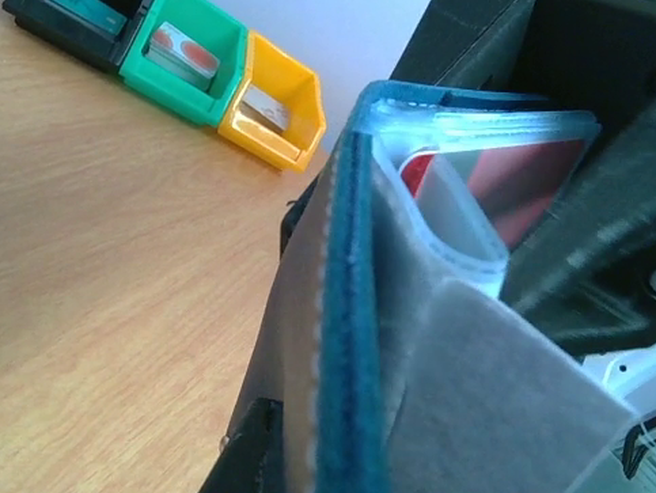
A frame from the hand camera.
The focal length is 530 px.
Is the spot at <636, 147> further away from the camera than the spot at <211, 269>?
A. No B. Yes

A. No

Report the depth value at the spot at <93, 38>.
A. 25.7cm B. 12.5cm C. 6.0cm D. 53.1cm

D. 53.1cm

Could you work out the distance between the spot at <531, 76> and the spot at <82, 207>?
A. 74.2cm B. 11.6cm C. 40.0cm D. 21.5cm

C. 40.0cm

What's the depth of the spot at <531, 76> in this frame?
A. 13.0cm B. 24.1cm

A. 13.0cm

